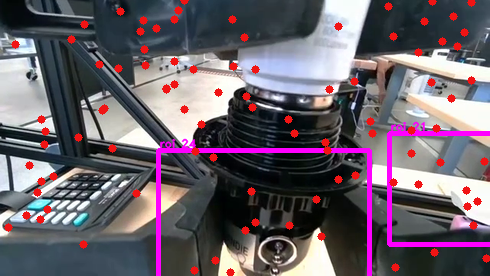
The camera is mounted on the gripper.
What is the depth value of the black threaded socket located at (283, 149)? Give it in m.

0.07

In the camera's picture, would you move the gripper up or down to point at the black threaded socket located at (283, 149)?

up

